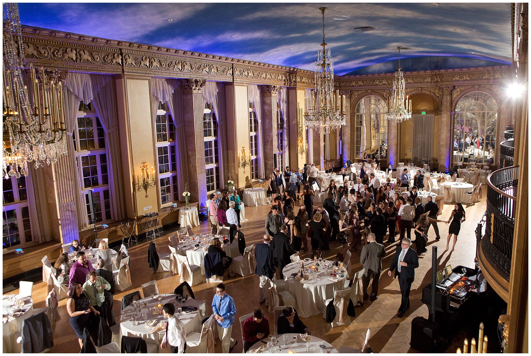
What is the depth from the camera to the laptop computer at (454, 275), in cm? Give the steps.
Edges: (444, 268), (457, 279)
Actual span parallel to the image plane ≈ 31.2 cm
Span in pixels = √((457 − 444)² + (279 − 268)²) = 17 px
Focal length ≈ 380 px
Depth = focal length × actual span / span in pixels = 380 × 31.2 / 17 = 697.4 cm
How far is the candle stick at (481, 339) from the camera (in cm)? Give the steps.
Edges: (482, 322), (479, 353)
Actual span parallel to the image plane ≈ 27.7 cm
Span in pixels = √((482 − 479)² + (353 − 322)²) = 31 px
Depth = focal length × actual span / span in pixels = 380 × 27.7 / 31 = 339.5 cm
